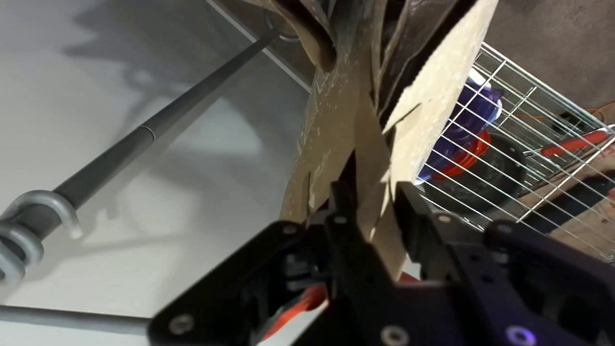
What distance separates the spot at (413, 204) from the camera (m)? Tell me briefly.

About 0.147 m from the camera.

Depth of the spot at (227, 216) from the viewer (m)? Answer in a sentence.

It's about 0.689 m away.

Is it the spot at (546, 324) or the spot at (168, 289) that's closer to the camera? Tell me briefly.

Looks like the spot at (546, 324).

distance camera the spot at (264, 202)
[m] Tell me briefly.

0.807 m, roughly.

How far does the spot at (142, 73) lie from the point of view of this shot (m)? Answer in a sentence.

I'd say 0.812 m.

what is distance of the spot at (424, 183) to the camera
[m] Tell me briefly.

Maybe 0.890 m.

